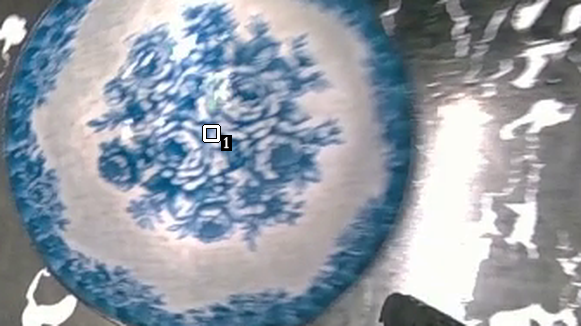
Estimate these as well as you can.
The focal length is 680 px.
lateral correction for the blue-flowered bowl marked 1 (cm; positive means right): +0.6
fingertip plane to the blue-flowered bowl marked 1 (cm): 8.9
